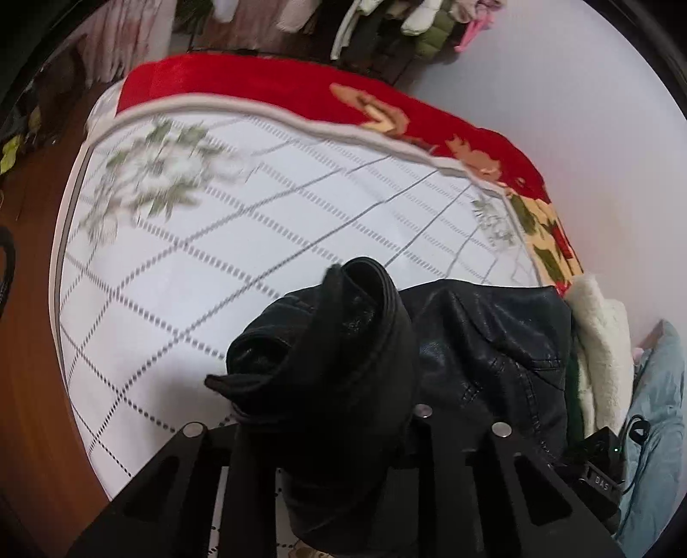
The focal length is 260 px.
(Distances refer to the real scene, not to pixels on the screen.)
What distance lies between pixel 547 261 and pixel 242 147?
2.418ft

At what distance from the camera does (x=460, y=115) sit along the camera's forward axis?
1.190 m

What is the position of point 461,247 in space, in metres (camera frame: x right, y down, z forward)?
(0.164, -0.062, 0.341)

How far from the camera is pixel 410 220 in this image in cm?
30.8

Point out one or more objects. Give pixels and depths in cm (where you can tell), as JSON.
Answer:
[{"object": "white quilted sheet", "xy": [241, 241], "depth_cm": 19.5}, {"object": "black leather jacket", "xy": [485, 344]}, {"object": "cream fleece garment", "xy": [601, 344]}, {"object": "red floral blanket", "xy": [301, 92], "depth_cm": 31.5}, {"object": "light blue cloth", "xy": [657, 412]}]

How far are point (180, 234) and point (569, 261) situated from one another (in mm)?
1128

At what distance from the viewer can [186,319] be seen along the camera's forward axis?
0.514ft

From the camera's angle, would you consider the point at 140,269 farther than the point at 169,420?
Yes

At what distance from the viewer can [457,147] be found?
50.6 centimetres

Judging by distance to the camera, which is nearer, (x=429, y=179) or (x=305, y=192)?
(x=305, y=192)

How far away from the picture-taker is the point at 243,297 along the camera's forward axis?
0.590ft

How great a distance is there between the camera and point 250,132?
23.7cm

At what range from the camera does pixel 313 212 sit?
9.33 inches

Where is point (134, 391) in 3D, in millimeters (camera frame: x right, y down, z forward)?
(-138, 65, 121)

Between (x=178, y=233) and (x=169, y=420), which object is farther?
(x=178, y=233)

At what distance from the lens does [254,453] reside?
0.061 metres

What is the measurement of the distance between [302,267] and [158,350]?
12.8cm

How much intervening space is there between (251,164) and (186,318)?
15.9cm
